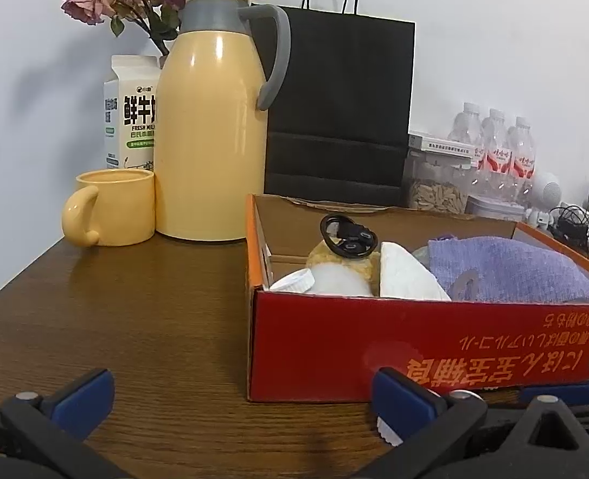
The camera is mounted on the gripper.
So is the spot at pixel <200, 412> further from the camera than 0.3 m, would you say?
No.
From the camera's point of view, which is nearer: the spot at pixel <482, 373> or the spot at pixel <550, 214>? Answer in a sentence.
Depth-wise, of the spot at pixel <482, 373> and the spot at pixel <550, 214>, the nearer is the spot at pixel <482, 373>.
Estimate the distance between the camera and the spot at pixel <555, 307>. Answer in a sentence.
The distance from the camera to the spot at pixel <555, 307> is 0.213 m.
Length of the straight line joining the spot at pixel <482, 373> and the spot at pixel <47, 215>? Answer in a sentence.
From the spot at pixel <482, 373> to the spot at pixel <47, 215> it is 0.768 m.
So how far away from us is the spot at pixel <490, 91> in this picture? Answer in a sentence.
The range from the camera to the spot at pixel <490, 91> is 0.695 m.
Please report the distance between the lens and the spot at pixel <137, 407>. Answer in a sentence.
The depth of the spot at pixel <137, 407> is 0.197 m.
For the log: distance between the spot at pixel <550, 214> and the spot at pixel <137, 407>? Answer in a sentence.
The distance separating the spot at pixel <550, 214> and the spot at pixel <137, 407> is roughly 0.843 m.
